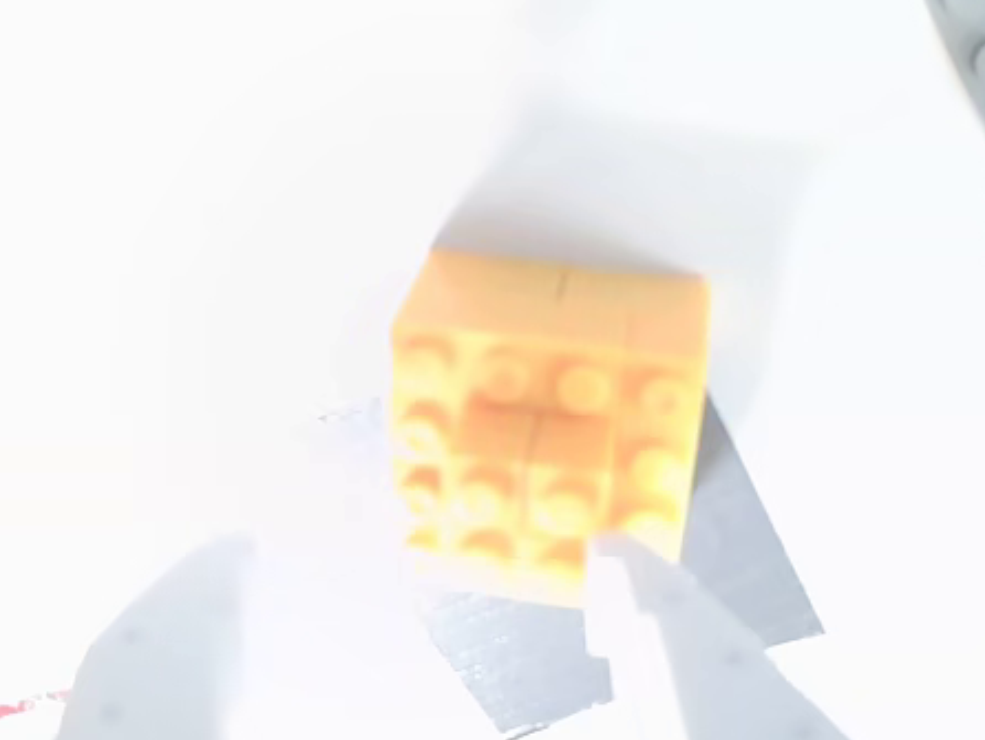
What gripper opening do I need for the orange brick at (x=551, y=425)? 3.2 cm
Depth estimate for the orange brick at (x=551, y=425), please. Estimated at 12.3 cm.
